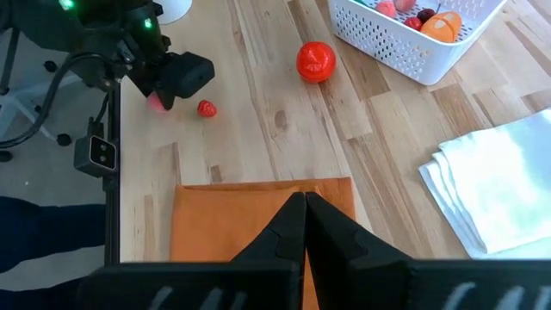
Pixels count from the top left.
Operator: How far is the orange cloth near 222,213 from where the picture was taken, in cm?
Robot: 34.2 centimetres, roughly.
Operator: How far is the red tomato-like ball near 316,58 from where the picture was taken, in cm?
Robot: 37.1 centimetres, roughly.
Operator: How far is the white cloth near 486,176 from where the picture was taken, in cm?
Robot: 30.2 centimetres, roughly.
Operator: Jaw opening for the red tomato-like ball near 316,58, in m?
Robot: My estimate is 0.053 metres.
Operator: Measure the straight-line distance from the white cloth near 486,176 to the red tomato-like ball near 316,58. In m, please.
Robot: Roughly 0.244 metres.
